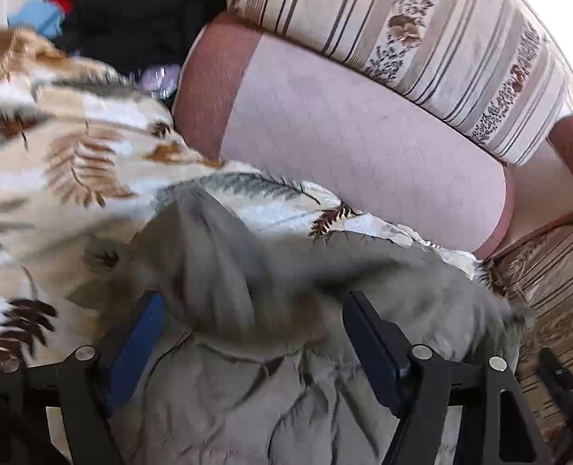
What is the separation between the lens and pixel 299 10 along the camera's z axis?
31.9 centimetres

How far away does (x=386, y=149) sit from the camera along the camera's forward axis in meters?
0.45

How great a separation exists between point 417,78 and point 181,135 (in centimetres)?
41.7

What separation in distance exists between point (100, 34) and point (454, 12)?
621 mm

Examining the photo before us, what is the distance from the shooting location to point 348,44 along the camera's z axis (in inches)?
14.16

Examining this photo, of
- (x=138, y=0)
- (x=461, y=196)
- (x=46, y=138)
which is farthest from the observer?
(x=461, y=196)

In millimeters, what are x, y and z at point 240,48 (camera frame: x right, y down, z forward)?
(-63, -279, 365)

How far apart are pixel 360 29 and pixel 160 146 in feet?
1.16

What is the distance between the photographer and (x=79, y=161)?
302mm

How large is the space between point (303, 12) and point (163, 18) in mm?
261

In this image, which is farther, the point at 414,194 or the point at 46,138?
the point at 414,194

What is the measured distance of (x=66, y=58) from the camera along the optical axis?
30.8cm

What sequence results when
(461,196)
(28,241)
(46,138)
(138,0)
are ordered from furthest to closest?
(461,196)
(138,0)
(46,138)
(28,241)

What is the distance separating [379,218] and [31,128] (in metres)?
0.63

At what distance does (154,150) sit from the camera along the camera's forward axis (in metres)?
0.38

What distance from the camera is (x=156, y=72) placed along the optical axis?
1.316 feet

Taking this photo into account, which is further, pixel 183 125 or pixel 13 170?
pixel 183 125

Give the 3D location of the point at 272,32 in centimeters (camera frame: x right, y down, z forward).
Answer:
(-1.4, -31.4, 37.0)

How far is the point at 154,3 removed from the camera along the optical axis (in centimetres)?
35.8

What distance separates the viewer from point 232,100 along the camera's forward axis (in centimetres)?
38.9

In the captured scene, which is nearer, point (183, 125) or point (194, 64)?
point (194, 64)

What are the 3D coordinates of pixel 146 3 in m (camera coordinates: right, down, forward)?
(-0.247, -0.425, 0.353)

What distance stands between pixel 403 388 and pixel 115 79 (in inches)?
19.98
